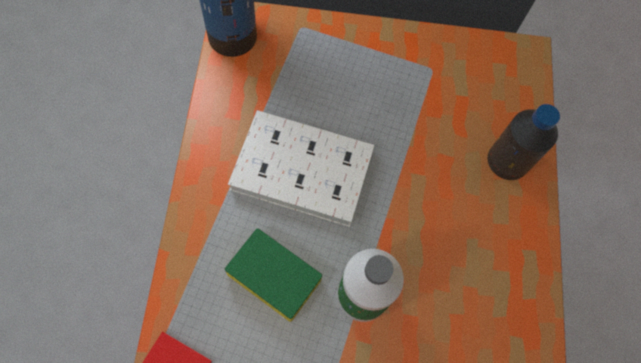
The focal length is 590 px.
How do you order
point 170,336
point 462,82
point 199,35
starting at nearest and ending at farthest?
1. point 170,336
2. point 462,82
3. point 199,35

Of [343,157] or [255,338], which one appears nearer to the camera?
[255,338]

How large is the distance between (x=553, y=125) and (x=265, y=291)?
1.352ft

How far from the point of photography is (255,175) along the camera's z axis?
0.80m

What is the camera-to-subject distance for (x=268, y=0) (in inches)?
45.15

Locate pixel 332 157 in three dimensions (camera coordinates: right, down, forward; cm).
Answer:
(1.6, -3.3, 81.8)

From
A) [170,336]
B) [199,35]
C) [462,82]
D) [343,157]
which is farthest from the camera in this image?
[199,35]

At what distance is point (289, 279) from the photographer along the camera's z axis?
744 millimetres

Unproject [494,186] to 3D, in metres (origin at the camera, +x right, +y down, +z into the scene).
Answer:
(0.250, 0.007, 0.840)

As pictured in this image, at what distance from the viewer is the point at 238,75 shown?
2.908 ft

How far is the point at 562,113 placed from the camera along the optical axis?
1977 mm

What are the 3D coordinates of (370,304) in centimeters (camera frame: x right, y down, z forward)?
(5.6, 13.8, 65.8)

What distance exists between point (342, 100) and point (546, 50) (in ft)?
1.12

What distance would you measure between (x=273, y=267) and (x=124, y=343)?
1.07 meters

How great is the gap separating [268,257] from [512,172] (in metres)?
0.36

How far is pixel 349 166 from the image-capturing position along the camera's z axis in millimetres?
814

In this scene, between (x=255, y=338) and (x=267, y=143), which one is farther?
(x=267, y=143)

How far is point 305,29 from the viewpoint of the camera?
0.92 meters

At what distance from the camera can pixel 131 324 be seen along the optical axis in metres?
1.66

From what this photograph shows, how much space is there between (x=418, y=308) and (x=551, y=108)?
305 mm

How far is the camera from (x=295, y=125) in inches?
32.82

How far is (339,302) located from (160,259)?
244mm

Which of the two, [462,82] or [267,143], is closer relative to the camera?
[267,143]
